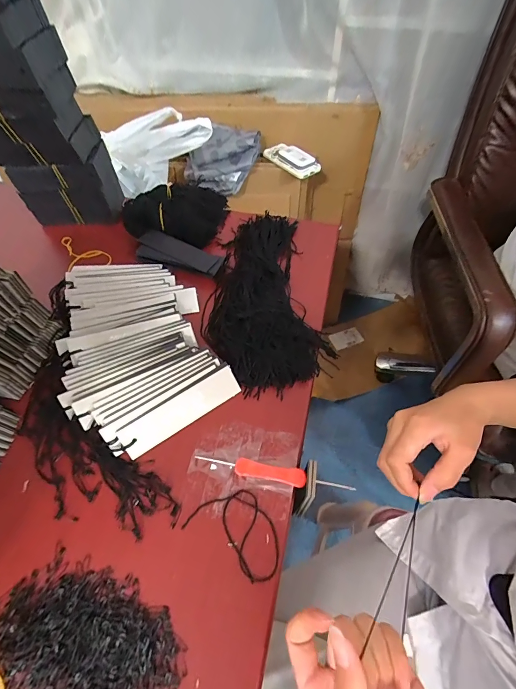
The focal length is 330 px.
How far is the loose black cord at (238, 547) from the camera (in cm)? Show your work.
Edges: (197, 506), (278, 568)
True size across the view ≈ 8.8 cm
Size in the image = sqrt((278 - 197)^2 + (568 - 506)^2) = 102 px
Distance = focal length * true size / size in the image = 330 * 8.8 / 102 = 28.5 cm
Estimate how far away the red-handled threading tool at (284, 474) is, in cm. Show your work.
Edges: (194, 456), (354, 491)
True size across the view ≈ 15.5 cm
Size in the image = sqrt((354 - 194)^2 + (491 - 456)^2) = 164 px
Distance = focal length * true size / size in the image = 330 * 15.5 / 164 = 31.2 cm
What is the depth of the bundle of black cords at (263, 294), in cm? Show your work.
Edges: (239, 224), (288, 388)
True size across the view ≈ 22.5 cm
Size in the image = sqrt((288 - 239)^2 + (388 - 224)^2) = 171 px
Distance = focal length * true size / size in the image = 330 * 22.5 / 171 = 43.4 cm
